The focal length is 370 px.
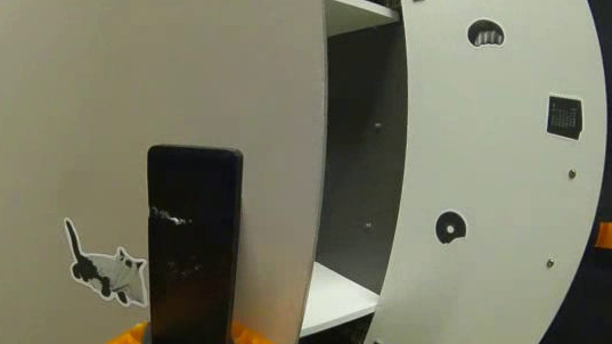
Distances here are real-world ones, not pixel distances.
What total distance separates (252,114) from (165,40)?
0.141 feet

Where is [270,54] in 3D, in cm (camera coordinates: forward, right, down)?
(11.6, -1.0, -4.5)

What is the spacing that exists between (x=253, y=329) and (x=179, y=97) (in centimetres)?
10.3

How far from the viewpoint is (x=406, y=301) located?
40.7cm

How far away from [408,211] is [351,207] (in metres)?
0.103

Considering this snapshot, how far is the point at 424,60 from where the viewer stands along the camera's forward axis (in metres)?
0.383

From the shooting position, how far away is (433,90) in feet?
1.243

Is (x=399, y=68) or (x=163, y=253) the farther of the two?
(x=399, y=68)

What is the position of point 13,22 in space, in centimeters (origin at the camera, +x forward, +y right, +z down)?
(10.6, -11.9, -7.7)

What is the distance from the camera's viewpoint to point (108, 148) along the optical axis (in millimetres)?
117

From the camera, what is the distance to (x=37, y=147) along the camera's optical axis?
11.7cm

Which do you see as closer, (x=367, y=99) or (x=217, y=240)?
(x=217, y=240)

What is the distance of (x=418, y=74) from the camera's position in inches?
15.40

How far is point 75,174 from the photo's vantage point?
0.119 metres

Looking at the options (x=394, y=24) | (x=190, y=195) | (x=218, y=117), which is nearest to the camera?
(x=190, y=195)

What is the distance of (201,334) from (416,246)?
1.125ft

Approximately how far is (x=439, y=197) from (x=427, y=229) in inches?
1.67

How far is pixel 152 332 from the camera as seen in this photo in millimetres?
105

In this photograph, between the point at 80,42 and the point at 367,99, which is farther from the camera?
the point at 367,99

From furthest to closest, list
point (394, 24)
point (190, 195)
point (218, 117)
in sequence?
point (394, 24) → point (218, 117) → point (190, 195)

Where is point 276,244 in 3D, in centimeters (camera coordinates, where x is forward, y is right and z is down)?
(12.3, -0.9, 2.8)

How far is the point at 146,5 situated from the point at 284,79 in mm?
59

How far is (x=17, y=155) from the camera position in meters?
0.118
